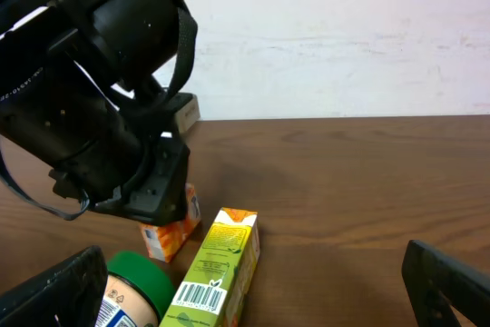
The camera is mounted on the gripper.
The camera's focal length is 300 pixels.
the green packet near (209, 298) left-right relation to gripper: left
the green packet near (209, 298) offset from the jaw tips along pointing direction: 2.9 in
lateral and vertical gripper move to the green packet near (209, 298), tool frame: 1.1 in to the left, 3.9 in down
